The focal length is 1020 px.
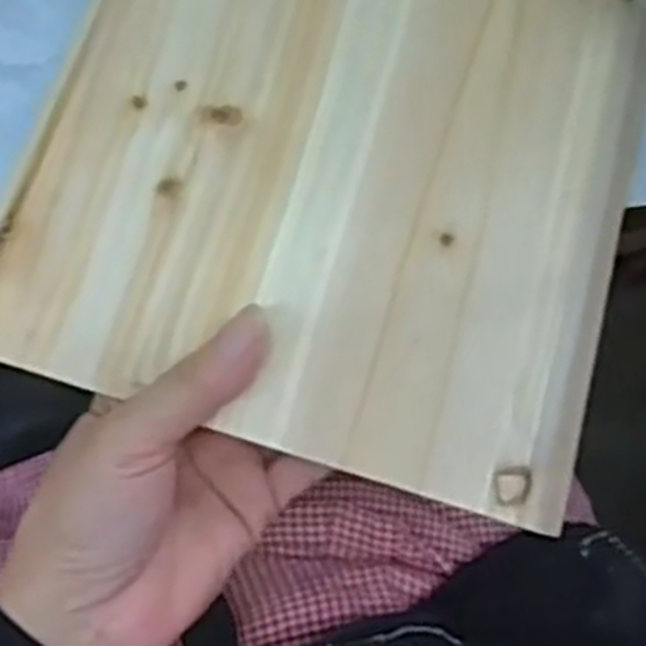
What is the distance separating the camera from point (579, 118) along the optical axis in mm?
372

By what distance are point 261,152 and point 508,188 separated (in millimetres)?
93

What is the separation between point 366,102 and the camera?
1.235ft

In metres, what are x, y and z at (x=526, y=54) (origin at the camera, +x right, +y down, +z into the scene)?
(0.077, -0.102, 0.376)

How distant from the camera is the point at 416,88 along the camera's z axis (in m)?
0.376

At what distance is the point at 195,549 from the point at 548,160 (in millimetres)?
189

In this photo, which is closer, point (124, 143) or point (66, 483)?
point (66, 483)

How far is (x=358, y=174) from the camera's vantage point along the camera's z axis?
1.224ft

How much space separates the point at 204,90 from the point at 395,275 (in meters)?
0.100

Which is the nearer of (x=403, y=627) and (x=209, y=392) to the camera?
(x=209, y=392)

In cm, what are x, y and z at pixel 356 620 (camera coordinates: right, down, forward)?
(1.4, 11.8, 41.9)

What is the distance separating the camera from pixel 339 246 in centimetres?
36.9

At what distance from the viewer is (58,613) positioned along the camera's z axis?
340mm

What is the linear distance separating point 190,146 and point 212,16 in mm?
52

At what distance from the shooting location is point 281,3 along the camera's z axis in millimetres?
381

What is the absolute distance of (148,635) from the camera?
349 millimetres

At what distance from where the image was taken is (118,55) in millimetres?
381

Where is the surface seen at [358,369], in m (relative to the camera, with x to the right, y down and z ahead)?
(0.013, 0.016, 0.361)

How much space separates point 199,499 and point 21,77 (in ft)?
0.597

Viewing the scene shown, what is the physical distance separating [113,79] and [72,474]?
5.78 inches
